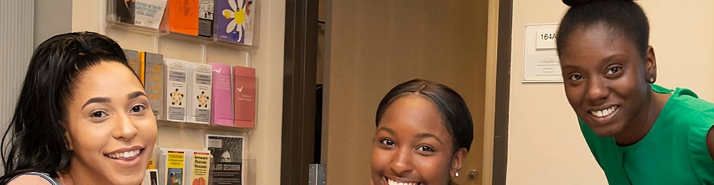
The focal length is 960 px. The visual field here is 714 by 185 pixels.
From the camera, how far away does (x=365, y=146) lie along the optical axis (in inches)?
156

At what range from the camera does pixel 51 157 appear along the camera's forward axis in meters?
1.38

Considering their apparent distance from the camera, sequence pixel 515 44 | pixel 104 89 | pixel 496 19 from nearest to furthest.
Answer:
pixel 104 89 → pixel 515 44 → pixel 496 19

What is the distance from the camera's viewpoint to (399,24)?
4013 millimetres

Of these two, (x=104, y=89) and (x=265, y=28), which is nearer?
(x=104, y=89)

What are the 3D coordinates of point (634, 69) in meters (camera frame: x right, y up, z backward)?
(0.42, 0.03, -1.43)

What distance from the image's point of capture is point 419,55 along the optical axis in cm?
410

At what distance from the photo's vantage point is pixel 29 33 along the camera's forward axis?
2892 mm

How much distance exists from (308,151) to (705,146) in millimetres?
2274

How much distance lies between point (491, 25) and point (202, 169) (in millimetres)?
1389

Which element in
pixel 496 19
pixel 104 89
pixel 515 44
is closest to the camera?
pixel 104 89

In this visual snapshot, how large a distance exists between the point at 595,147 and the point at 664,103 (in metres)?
0.20

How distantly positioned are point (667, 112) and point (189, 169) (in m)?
2.04

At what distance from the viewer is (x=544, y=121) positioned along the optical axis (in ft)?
9.69

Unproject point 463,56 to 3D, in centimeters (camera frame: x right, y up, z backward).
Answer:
(49, 16, -432)

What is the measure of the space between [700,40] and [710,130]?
1358 millimetres

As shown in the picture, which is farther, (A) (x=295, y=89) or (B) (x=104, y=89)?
(A) (x=295, y=89)

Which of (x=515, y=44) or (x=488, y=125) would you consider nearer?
(x=515, y=44)

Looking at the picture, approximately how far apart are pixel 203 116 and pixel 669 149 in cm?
202

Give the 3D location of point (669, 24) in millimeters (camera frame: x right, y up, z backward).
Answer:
(905, 200, -2703)

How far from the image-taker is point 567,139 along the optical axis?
2900 mm

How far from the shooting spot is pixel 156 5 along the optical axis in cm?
308

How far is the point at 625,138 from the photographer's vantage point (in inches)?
60.1
